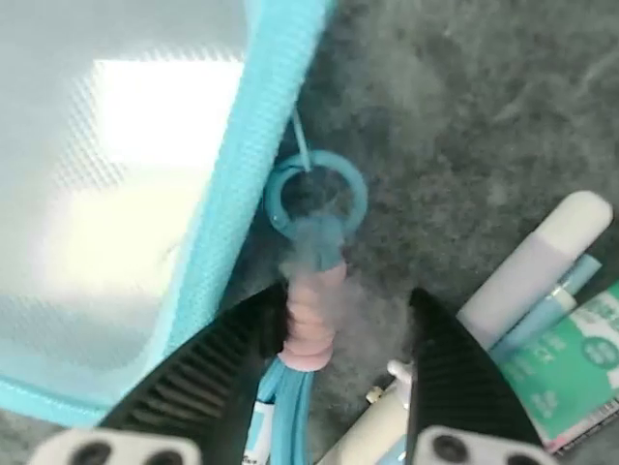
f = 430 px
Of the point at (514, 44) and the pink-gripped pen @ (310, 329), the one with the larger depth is the pink-gripped pen @ (310, 329).
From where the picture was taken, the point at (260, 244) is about 12.4 centimeters away.
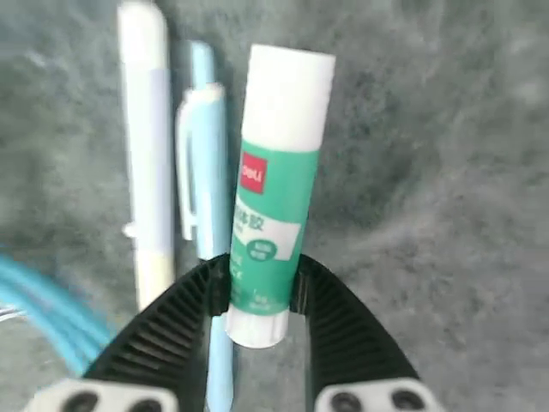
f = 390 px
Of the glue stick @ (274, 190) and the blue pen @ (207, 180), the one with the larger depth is the blue pen.
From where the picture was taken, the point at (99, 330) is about 15.5 centimeters away.
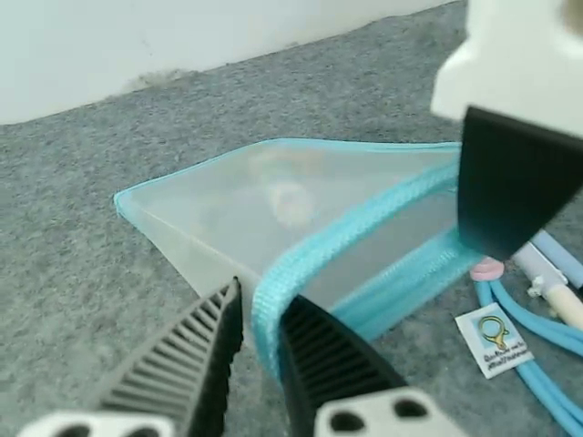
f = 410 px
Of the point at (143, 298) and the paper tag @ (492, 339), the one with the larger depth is the point at (143, 298).
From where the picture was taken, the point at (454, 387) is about 17.7 centimeters away.
